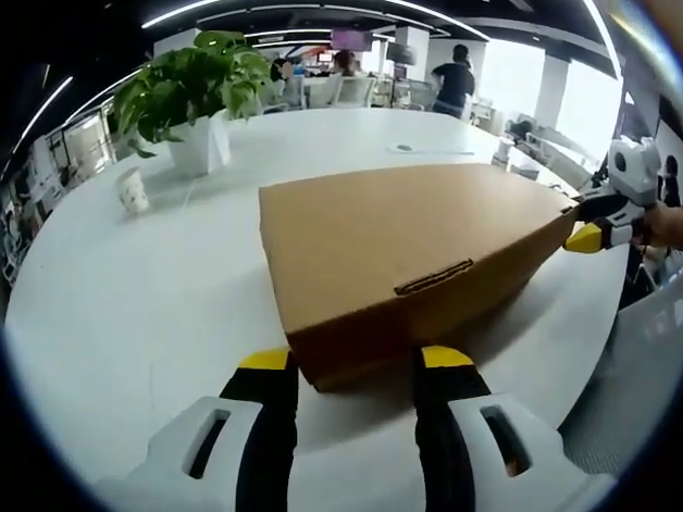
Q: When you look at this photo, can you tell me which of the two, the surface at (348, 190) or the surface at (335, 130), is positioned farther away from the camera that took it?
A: The surface at (335, 130)
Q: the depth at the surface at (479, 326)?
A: 19.5 cm
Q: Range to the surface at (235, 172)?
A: 41.4 cm
